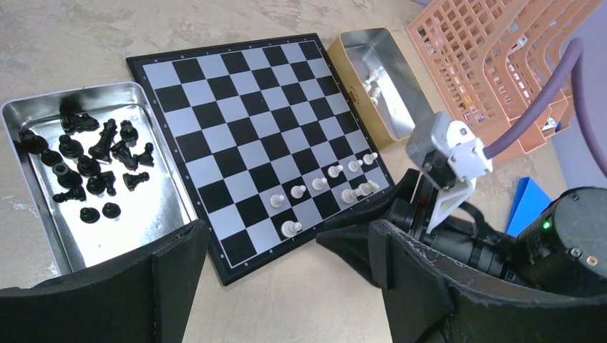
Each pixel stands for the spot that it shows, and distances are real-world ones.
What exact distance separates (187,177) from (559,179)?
79.7 centimetres

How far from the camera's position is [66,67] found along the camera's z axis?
336 mm

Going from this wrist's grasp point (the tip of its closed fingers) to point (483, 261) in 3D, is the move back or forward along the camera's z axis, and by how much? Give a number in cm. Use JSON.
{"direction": "forward", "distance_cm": 8.1}

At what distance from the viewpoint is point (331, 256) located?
40.1cm

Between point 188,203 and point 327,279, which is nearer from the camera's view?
point 188,203

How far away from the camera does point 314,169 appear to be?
16.15 inches

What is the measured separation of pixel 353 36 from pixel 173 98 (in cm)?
29.9

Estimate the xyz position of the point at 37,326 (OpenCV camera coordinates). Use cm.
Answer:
(-4.7, 2.7, 5.4)

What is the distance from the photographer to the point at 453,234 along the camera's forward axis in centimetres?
24.0

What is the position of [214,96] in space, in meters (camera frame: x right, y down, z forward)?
(-0.116, -0.097, 0.381)

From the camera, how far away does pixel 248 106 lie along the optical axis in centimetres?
39.6

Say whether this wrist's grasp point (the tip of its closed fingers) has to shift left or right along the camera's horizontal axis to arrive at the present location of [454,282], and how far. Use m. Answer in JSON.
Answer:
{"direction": "right", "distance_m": 0.044}

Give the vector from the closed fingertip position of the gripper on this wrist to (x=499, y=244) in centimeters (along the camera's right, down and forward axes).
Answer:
(15.4, 2.8, 8.5)

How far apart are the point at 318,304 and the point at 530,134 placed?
49.1 centimetres

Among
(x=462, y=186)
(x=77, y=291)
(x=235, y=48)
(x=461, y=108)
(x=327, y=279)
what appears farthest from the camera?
(x=461, y=108)

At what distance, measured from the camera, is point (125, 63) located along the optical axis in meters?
0.362

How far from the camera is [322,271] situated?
1.281 ft

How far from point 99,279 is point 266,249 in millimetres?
284

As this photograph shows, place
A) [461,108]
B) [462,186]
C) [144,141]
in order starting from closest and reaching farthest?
1. [462,186]
2. [144,141]
3. [461,108]

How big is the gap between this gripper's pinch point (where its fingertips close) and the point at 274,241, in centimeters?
21.9

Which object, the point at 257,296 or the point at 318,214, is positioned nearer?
the point at 257,296

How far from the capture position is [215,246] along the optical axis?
330 mm

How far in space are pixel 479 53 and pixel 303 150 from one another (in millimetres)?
364

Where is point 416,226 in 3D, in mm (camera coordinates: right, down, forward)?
(81, 39, 229)

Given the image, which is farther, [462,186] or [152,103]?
[152,103]

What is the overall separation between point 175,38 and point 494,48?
1.824ft

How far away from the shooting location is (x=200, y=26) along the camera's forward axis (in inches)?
16.62
